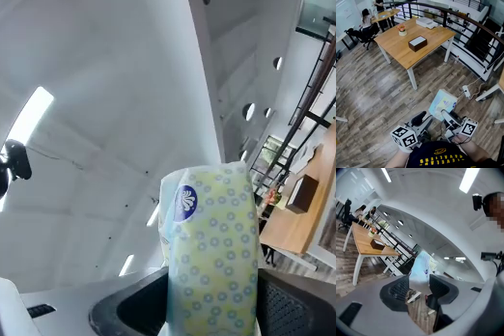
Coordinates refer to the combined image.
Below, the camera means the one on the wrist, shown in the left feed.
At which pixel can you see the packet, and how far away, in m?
(209, 268), 0.065 m

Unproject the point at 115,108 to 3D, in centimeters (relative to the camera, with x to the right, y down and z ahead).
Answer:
(-97.5, -107.8, 272.8)

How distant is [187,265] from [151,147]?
3793mm

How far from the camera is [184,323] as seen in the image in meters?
0.057

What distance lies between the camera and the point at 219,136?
2775mm

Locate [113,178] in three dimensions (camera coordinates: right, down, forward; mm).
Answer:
(-1220, 200, 3360)

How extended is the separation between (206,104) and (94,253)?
4.293 meters

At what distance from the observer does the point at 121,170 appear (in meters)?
3.432

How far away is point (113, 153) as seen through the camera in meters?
3.126

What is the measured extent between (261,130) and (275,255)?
244.81 inches

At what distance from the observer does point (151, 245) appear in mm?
4613

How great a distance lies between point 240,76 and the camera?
4157mm

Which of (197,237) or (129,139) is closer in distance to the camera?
(197,237)

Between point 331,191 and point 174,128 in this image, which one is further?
point 174,128

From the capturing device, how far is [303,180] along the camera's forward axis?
55.8 cm

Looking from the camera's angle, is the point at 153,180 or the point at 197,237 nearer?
the point at 197,237

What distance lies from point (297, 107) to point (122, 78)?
7.004 metres

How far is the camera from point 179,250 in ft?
0.251
